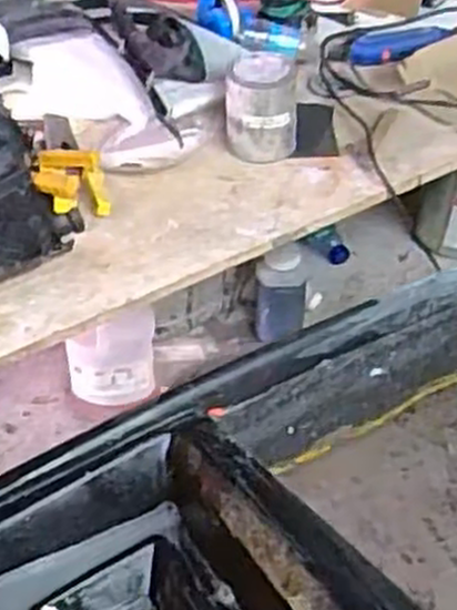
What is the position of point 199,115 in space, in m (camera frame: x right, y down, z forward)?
(-0.046, -0.295, 1.364)

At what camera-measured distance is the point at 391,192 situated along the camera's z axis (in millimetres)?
1308

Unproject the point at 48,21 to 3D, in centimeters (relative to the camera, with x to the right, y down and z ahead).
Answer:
(-32.6, -51.3, 156.9)

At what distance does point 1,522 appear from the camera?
1.191 feet

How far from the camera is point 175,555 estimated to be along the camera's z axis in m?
0.37

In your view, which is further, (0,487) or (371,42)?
(371,42)

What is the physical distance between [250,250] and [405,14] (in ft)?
2.60

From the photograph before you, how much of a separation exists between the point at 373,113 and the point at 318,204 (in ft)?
0.86

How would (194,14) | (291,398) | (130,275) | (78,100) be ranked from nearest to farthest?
(291,398) < (130,275) < (78,100) < (194,14)

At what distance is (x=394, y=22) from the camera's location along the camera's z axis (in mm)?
1649

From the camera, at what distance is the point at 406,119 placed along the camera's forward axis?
1.43 metres

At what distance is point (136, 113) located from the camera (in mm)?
1392

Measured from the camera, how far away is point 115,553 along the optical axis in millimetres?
372

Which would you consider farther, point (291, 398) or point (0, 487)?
point (291, 398)

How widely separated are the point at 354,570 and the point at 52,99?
1.29 meters

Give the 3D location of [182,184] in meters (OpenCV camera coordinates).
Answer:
(-0.069, -0.178, 1.297)

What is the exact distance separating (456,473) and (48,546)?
1.16 metres

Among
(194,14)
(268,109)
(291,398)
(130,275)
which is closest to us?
(291,398)

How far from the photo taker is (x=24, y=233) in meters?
1.20

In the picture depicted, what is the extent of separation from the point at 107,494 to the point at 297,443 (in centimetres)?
16.1

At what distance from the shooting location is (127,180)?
50.98 inches

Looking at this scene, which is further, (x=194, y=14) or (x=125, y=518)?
(x=194, y=14)

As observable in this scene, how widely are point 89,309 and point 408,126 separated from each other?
0.62m
